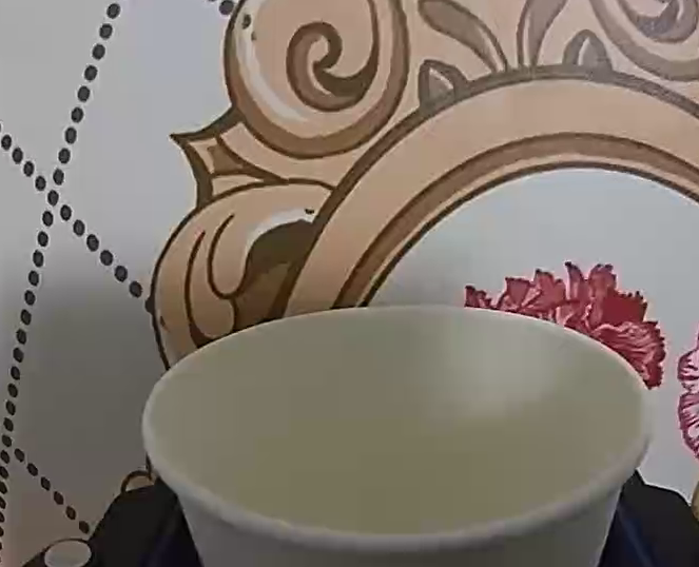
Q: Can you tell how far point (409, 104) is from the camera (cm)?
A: 13.7 cm
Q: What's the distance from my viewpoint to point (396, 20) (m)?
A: 0.135 m
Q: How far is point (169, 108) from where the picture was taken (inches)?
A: 5.7 in
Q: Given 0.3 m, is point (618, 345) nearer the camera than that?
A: Yes
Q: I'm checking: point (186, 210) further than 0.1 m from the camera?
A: Yes
